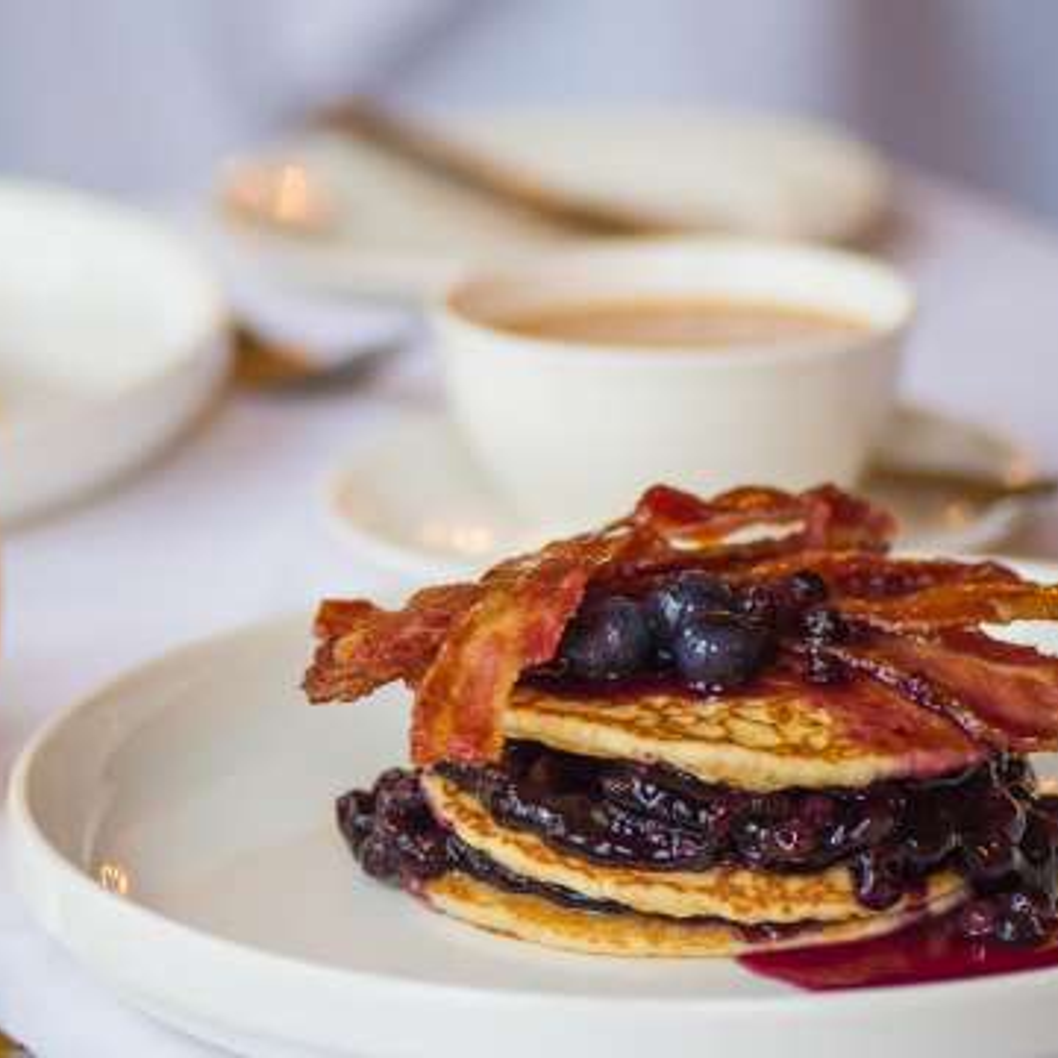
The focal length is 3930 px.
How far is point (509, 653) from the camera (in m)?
0.651
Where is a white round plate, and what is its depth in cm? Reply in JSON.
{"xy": [480, 530], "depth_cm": 91.9}
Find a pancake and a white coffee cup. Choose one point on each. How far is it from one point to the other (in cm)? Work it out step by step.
Pancake: at (665, 886), depth ≈ 64.6 cm
White coffee cup: at (668, 392), depth ≈ 86.5 cm
Offset in the image plane ≈ 9.0 cm
Depth offset = 86.5 - 64.6 = 21.9 cm
Distance = √(offset in the image plane² + depth offset²) = √(9.0² + 21.9²) = 23.7 cm
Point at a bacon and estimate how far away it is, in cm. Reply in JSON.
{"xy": [739, 551], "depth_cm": 71.2}
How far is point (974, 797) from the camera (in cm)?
66.0
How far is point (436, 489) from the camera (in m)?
0.938
